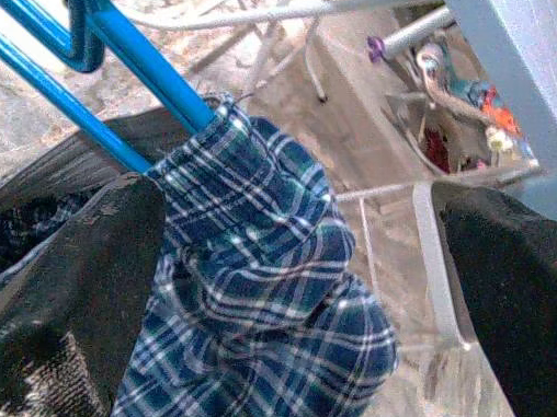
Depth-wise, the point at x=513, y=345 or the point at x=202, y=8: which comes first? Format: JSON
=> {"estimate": "point at x=513, y=345"}
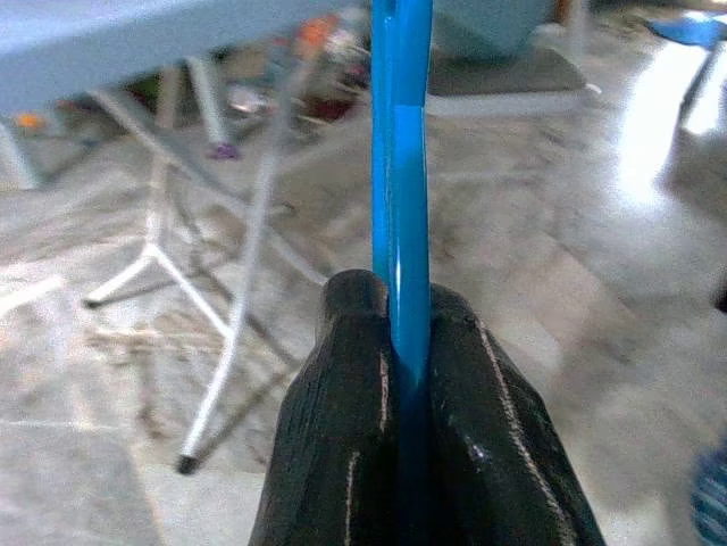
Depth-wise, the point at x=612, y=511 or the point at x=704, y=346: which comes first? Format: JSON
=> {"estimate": "point at x=612, y=511"}
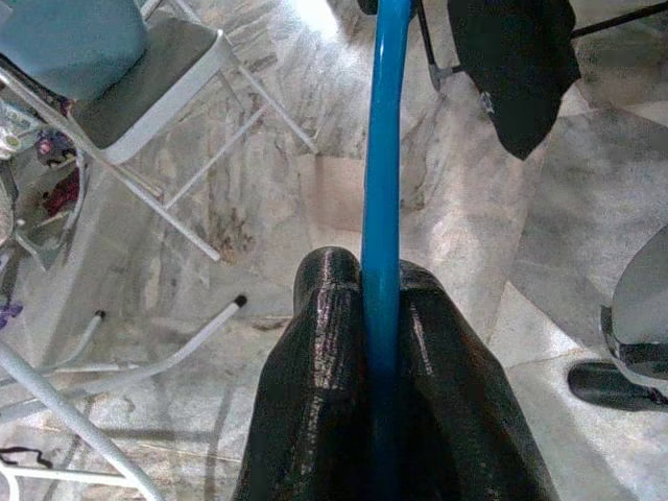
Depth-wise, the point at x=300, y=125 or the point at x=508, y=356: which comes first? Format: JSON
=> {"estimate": "point at x=508, y=356"}
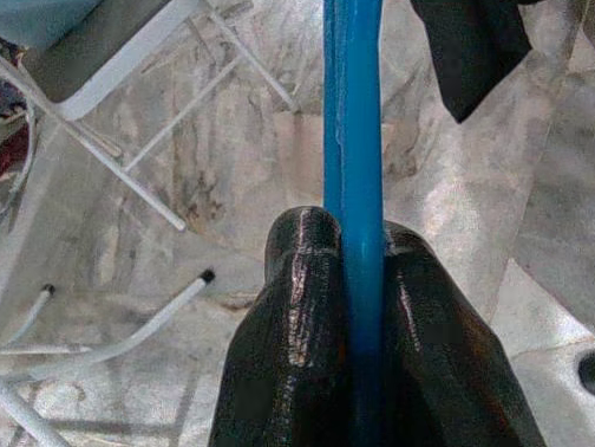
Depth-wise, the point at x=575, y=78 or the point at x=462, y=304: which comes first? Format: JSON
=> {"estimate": "point at x=462, y=304"}
